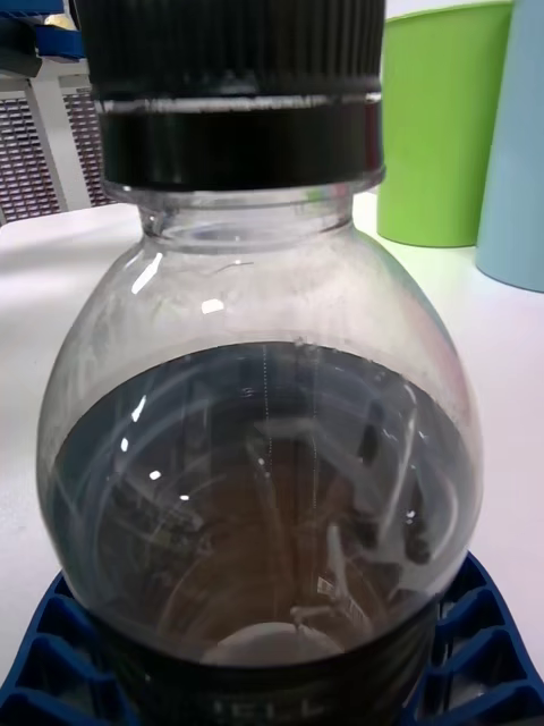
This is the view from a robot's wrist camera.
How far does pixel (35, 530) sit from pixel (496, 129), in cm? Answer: 45.7 cm
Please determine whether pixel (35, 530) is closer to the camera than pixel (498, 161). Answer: yes
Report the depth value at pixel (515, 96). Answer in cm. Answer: 35.2 cm
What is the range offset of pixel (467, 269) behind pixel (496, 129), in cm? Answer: 5.9 cm
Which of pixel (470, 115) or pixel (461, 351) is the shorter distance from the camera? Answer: pixel (461, 351)
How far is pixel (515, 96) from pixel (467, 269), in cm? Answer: 15.0 cm
